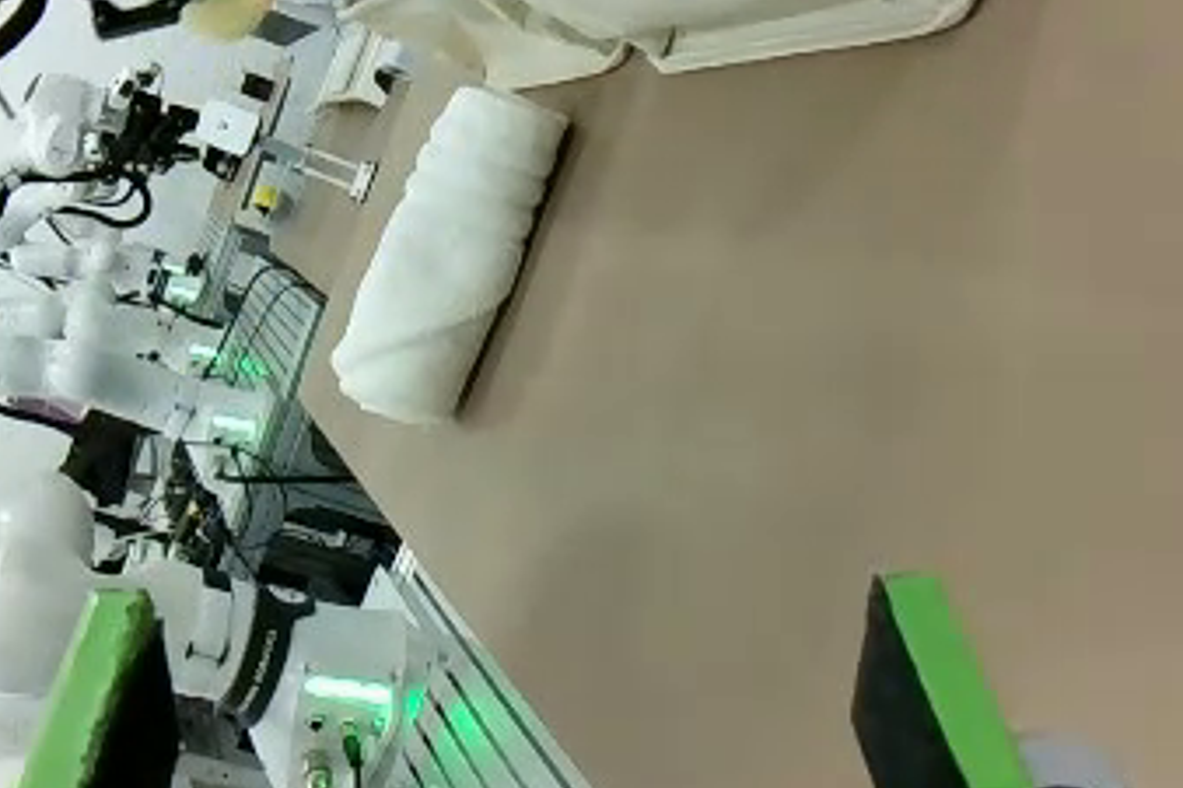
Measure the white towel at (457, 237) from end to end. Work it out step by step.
Physical size: about 20.9 cm
Endpoints: (377, 415), (520, 99)
Apparent size = sqrt((520 - 377)^2 + (415 - 99)^2) = 347 px
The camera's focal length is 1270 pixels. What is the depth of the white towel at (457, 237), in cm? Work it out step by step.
Depth = focal length * physical size / apparent size = 1270 * 20.9 / 347 = 76.5 cm
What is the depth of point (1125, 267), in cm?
32.9
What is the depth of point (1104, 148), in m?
0.35
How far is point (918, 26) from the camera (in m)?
0.44
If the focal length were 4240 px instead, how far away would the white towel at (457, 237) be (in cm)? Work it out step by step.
Depth = focal length * physical size / apparent size = 4240 * 20.9 / 347 = 255.4 cm
